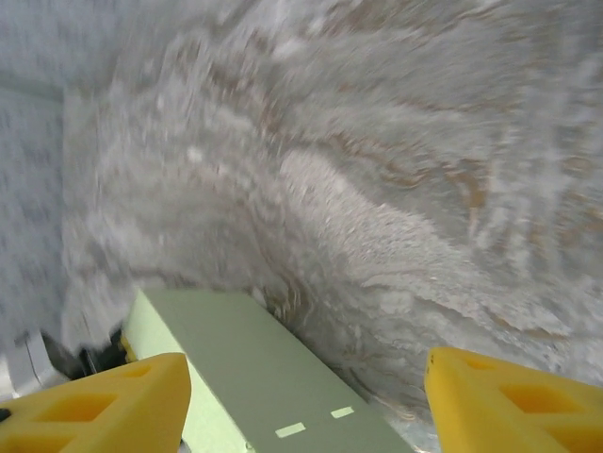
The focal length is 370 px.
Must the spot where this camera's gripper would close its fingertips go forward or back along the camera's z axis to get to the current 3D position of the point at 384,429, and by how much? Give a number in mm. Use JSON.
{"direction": "forward", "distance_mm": 116}

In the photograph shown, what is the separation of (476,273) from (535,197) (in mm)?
51

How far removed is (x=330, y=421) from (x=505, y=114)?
0.194 meters

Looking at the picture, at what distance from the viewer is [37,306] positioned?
0.667 meters

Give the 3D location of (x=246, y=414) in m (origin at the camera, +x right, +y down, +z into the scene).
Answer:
(-0.028, 0.092, 0.179)

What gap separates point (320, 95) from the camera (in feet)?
0.953

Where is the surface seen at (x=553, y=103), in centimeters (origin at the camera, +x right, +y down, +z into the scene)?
(13.0, -6.4, 18.9)

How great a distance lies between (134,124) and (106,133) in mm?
92

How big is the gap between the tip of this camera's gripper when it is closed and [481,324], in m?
0.152

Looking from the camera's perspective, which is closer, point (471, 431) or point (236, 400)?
point (471, 431)

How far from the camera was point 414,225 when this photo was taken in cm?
23.6

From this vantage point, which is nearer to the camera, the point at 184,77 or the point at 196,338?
the point at 196,338

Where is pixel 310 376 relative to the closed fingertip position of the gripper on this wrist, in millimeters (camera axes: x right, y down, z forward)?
(4, 61, 144)

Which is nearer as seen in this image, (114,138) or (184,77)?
(184,77)

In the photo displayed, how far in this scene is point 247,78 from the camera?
351 mm

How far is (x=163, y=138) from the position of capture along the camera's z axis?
0.450m

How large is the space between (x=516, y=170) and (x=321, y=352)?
18.1 cm

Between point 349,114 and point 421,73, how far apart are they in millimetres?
58

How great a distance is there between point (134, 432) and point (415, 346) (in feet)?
0.646

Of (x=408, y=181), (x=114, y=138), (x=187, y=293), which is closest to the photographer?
(x=408, y=181)

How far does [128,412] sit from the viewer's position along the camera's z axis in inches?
2.54

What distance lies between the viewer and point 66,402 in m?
0.070

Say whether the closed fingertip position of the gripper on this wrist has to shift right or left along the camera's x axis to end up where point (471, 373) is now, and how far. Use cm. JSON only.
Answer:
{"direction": "right", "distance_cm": 3.3}

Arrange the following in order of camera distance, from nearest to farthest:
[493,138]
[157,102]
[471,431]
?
1. [471,431]
2. [493,138]
3. [157,102]

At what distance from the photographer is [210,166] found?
383 millimetres

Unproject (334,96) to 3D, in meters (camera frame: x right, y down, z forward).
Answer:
(0.024, -0.100, 0.282)

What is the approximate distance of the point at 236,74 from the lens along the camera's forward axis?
1.184 feet
